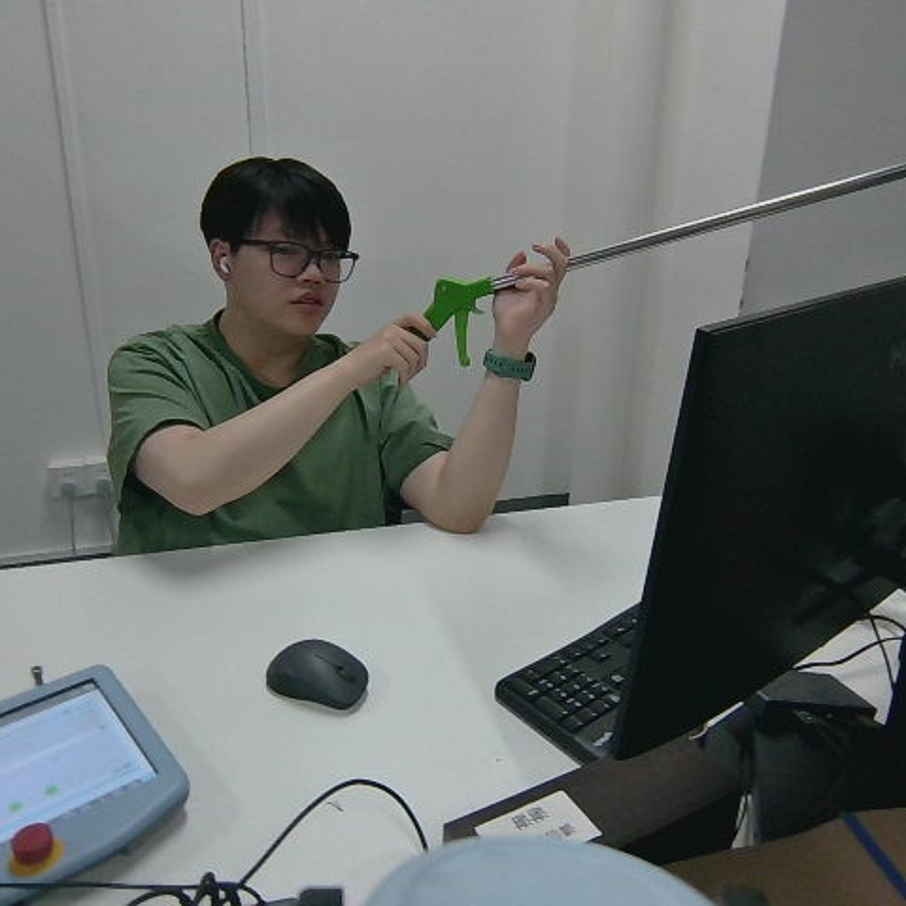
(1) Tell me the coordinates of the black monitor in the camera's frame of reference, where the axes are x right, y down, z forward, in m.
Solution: [0.256, 0.021, 0.613]
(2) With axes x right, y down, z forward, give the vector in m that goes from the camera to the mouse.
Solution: [-0.133, 0.219, 0.867]
